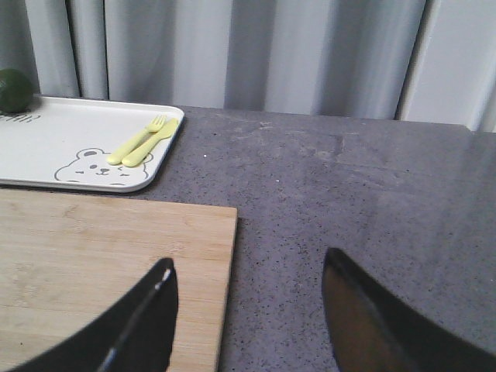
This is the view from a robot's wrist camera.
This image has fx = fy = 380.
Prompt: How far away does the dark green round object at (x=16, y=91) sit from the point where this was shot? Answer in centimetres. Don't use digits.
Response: sixty-one centimetres

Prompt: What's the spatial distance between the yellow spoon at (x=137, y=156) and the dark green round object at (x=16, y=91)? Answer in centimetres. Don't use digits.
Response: twenty-six centimetres

